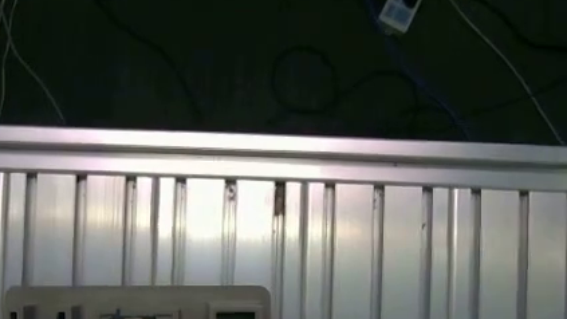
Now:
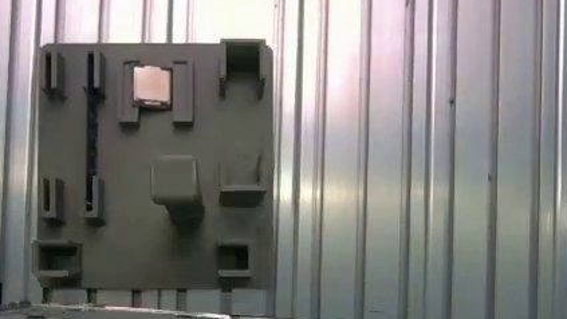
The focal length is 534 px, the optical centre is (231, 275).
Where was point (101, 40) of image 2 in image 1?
[75, 277]
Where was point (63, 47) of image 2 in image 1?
[31, 293]
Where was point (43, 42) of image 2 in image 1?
[9, 280]
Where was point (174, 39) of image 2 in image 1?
[159, 276]
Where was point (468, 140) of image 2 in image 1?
out of view
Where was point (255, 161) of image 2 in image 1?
out of view
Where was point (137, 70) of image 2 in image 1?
out of view
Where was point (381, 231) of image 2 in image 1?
out of view
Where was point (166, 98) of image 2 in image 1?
out of view
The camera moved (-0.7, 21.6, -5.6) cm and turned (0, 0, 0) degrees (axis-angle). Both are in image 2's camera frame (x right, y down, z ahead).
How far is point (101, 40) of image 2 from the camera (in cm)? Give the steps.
Match in image 1: (75, 277)
Lens distortion: small
With the camera's turn undone = (75, 277) rotated by (0, 0, 0) degrees = (75, 277)
Disparity in y = 277 - 40 = 237 px
Pixels from centre = 277 - 275 = 2 px
Depth = (focal length · move down - pixels from centre · move ahead) / disparity = (534 · 21.6 - 2 · (-5.6)) / 237 = (11534.4 - (-11.2)) / 237 = 11545.6 / 237 = 48.7 cm
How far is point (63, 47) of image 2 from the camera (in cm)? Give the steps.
Match in image 1: (31, 293)
Lens distortion: small
With the camera's turn undone = (31, 293) rotated by (0, 0, 0) degrees = (31, 293)
Disparity in y = 293 - 47 = 246 px
Pixels from centre = 293 - 275 = 18 px
Depth = (focal length · move down - pixels from centre · move ahead) / disparity = (534 · 21.6 - 18 · (-5.6)) / 246 = (11534.4 - (-100.8)) / 246 = 11635.2 / 246 = 47.3 cm
